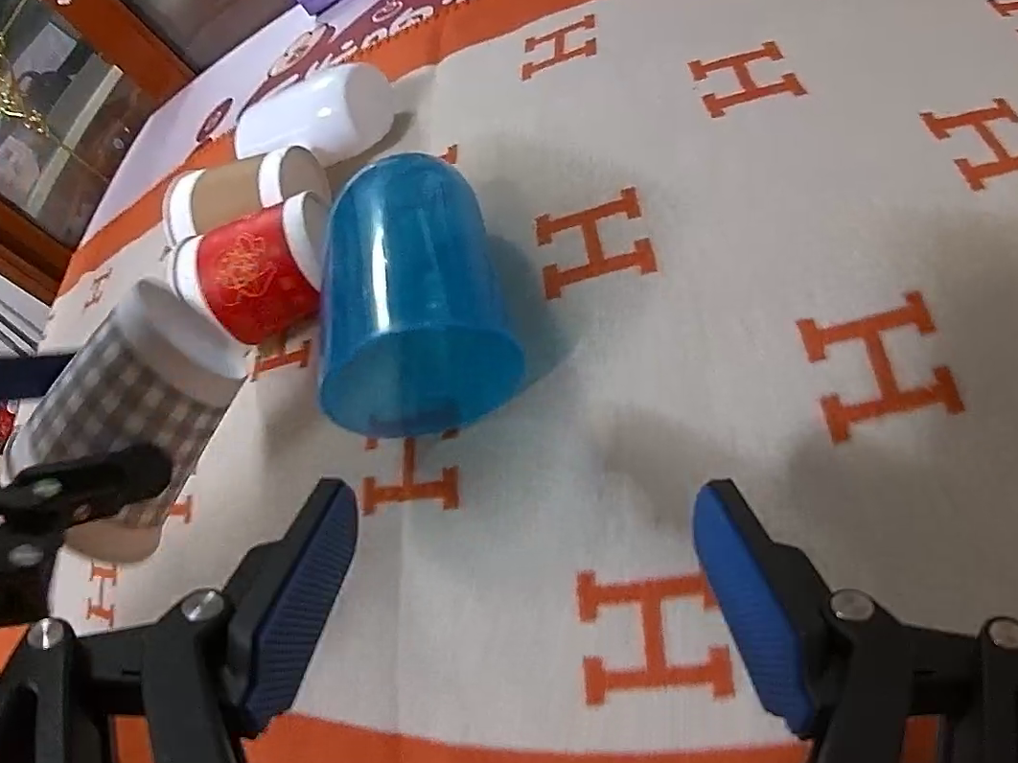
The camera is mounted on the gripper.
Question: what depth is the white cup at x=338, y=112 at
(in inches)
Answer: 11.9 inches

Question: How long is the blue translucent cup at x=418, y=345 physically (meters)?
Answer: 0.110 meters

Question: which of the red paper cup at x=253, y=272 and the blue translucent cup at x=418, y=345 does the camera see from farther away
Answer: The red paper cup

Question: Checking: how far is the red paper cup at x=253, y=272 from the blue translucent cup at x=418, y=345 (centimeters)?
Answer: 11.9 centimeters

